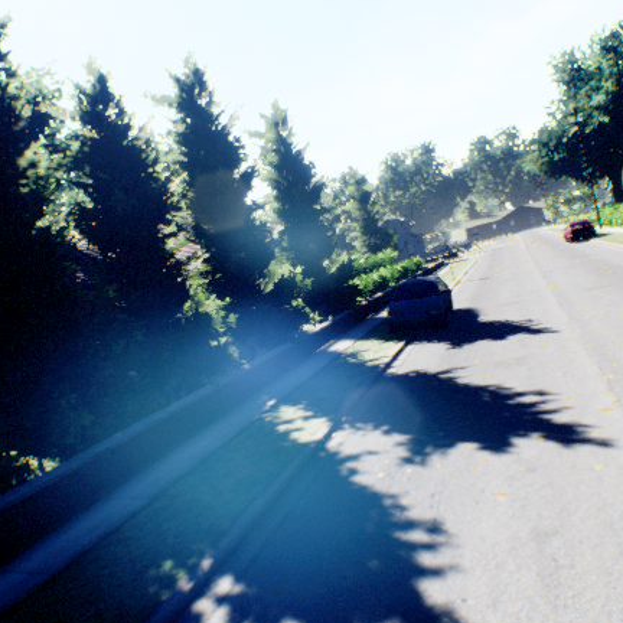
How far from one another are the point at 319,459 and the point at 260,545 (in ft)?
7.18

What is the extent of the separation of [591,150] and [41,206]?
221 feet

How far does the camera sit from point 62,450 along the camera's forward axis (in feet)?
25.8

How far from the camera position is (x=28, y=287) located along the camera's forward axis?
8656 mm

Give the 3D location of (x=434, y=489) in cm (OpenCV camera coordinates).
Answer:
(145, 212, 567)

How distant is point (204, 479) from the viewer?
24.1 feet

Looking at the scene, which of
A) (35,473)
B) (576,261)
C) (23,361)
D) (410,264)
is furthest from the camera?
(410,264)

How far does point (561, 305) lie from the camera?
14.8 m

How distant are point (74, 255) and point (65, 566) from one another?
13.7m

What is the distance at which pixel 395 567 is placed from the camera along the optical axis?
446 centimetres

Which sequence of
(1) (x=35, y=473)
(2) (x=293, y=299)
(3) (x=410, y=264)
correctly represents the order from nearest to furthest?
(1) (x=35, y=473) → (2) (x=293, y=299) → (3) (x=410, y=264)

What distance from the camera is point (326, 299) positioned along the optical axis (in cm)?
2113

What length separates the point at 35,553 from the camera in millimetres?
6193

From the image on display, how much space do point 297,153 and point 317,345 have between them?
33.5 ft

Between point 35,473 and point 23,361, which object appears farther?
point 35,473

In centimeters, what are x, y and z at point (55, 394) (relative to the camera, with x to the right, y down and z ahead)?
(-424, 136, 746)

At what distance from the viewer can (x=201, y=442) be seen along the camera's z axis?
9.34 metres

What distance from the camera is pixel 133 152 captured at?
11.3 meters

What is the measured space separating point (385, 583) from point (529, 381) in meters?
5.54

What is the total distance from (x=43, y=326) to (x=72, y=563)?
3.67m

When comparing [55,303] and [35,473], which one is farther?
[35,473]

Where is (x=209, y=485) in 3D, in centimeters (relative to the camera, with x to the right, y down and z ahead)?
(-157, 265, 707)

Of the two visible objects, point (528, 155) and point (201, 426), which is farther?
point (528, 155)
